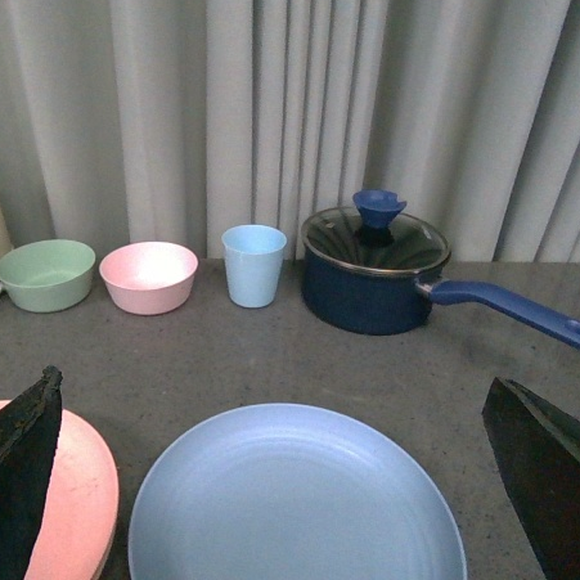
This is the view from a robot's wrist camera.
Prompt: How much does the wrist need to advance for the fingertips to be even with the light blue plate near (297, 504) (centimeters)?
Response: Roughly 17 centimeters ahead of the tips.

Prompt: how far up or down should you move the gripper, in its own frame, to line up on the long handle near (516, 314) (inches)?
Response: Shift 7 inches down.

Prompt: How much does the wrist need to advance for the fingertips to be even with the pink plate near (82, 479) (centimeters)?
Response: Roughly 18 centimeters ahead of the tips.

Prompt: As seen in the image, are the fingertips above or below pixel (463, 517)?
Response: In the image, the fingertips are above pixel (463, 517).

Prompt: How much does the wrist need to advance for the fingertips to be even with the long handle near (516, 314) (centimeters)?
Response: Roughly 30 centimeters ahead of the tips.

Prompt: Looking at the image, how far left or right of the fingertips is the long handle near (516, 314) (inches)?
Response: For the long handle near (516, 314): 10 inches right.

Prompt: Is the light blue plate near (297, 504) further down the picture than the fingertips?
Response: Yes.

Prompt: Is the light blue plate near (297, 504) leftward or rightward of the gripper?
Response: Should be right.

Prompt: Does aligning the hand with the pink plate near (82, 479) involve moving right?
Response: no

